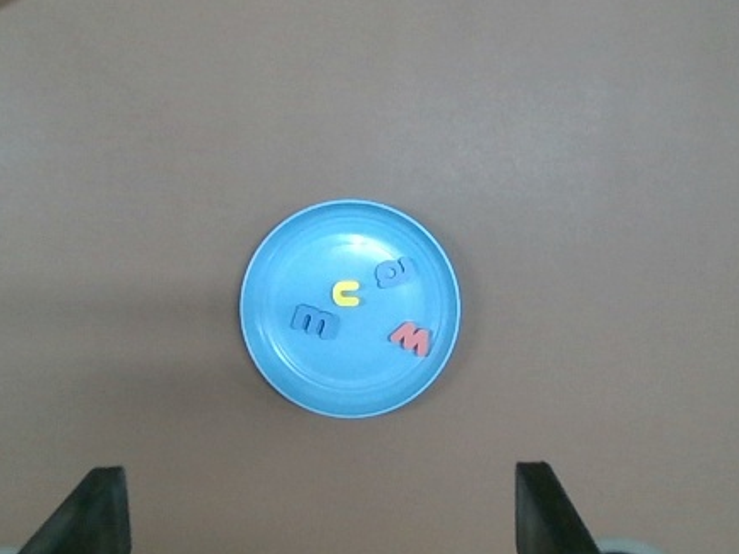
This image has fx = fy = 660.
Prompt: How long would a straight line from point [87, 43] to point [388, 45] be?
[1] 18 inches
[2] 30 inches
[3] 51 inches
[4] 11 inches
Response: [4]

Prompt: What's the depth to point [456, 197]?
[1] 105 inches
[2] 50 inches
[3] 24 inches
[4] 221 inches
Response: [3]

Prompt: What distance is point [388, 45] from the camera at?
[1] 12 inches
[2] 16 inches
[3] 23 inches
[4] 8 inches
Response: [3]

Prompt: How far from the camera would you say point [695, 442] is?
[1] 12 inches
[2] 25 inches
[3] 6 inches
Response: [2]

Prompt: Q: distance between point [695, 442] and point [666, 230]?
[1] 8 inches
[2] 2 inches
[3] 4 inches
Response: [1]

